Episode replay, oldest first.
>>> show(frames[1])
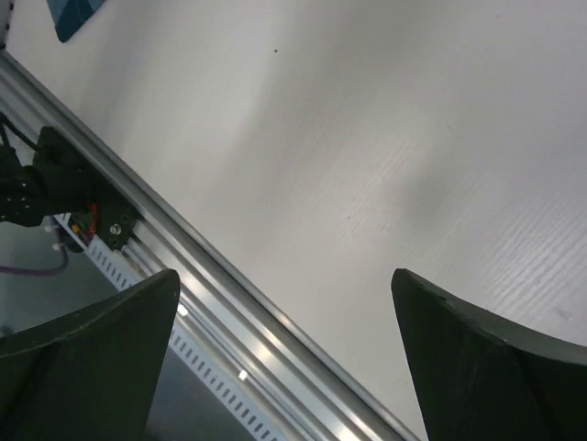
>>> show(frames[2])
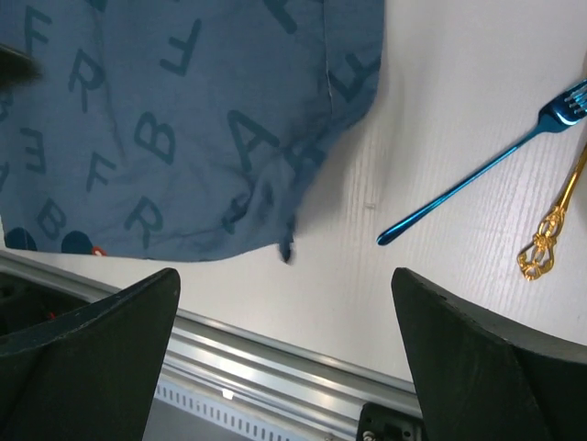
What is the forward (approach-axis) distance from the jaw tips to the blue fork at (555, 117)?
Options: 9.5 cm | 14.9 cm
14.9 cm
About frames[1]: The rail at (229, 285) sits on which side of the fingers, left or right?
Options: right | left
left
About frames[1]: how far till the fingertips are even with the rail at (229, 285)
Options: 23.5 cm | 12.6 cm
12.6 cm
